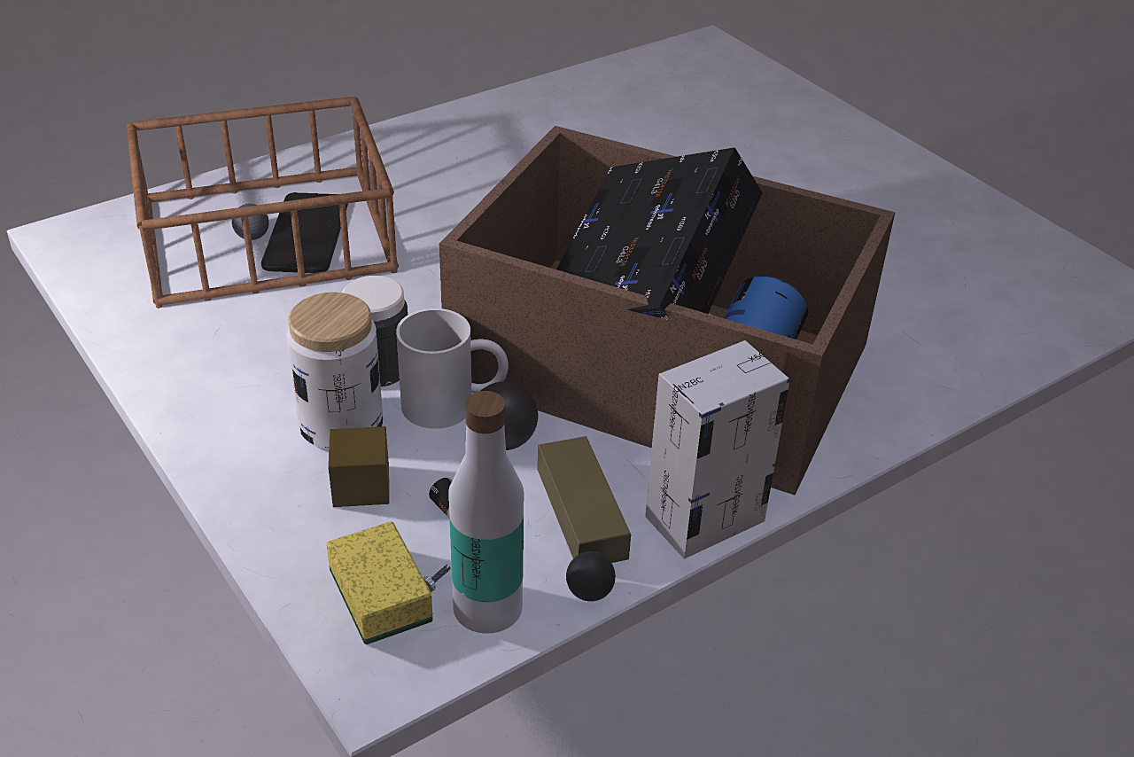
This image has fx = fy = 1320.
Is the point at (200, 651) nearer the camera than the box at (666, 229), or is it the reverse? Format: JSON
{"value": "box at (666, 229)"}
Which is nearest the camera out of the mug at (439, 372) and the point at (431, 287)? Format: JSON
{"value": "mug at (439, 372)"}
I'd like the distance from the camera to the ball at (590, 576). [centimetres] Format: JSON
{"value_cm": 112}
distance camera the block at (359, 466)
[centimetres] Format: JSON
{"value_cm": 120}
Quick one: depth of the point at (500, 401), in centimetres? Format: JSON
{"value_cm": 100}
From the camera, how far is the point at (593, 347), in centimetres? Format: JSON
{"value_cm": 126}
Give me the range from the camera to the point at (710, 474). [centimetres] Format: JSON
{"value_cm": 114}
